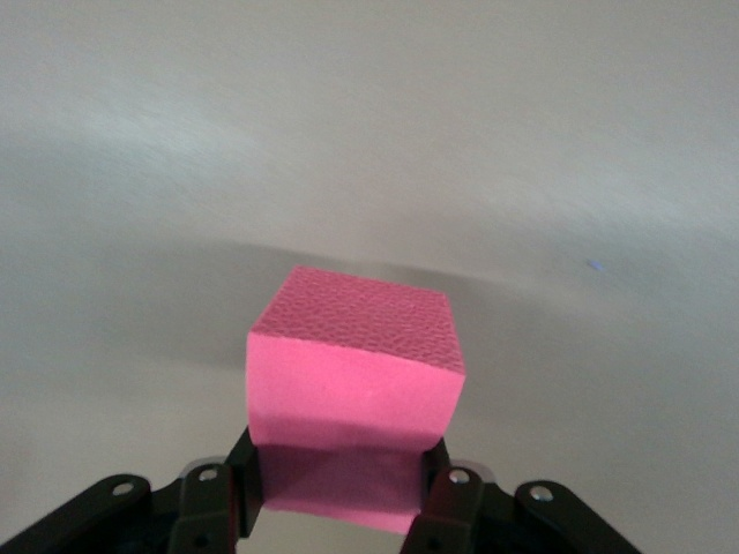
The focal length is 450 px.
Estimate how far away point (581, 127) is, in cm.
23.3
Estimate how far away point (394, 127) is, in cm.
23.5
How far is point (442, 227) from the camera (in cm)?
24.5
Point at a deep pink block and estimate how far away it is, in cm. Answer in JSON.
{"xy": [355, 366], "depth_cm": 11.7}
